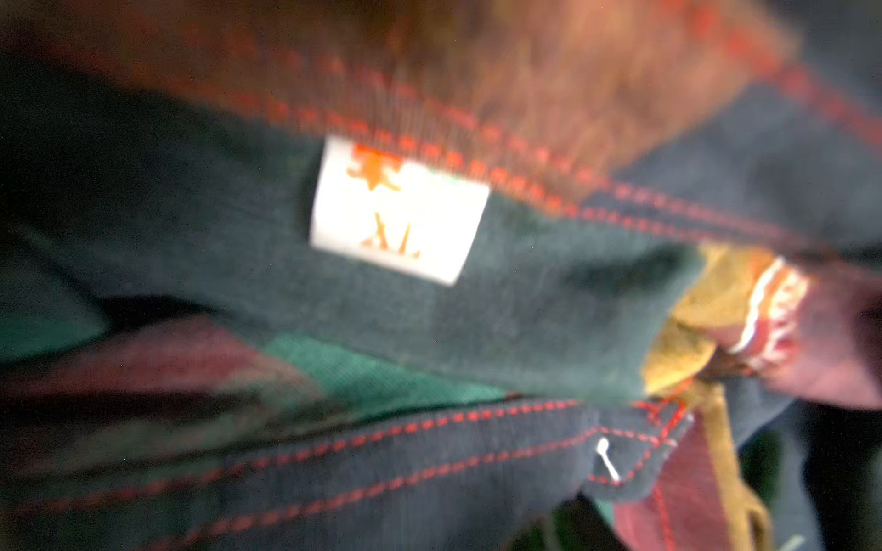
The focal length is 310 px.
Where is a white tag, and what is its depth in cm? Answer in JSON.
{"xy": [396, 215], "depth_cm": 5.8}
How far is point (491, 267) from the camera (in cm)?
6.3
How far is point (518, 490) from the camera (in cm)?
6.9
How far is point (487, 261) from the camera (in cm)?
6.3
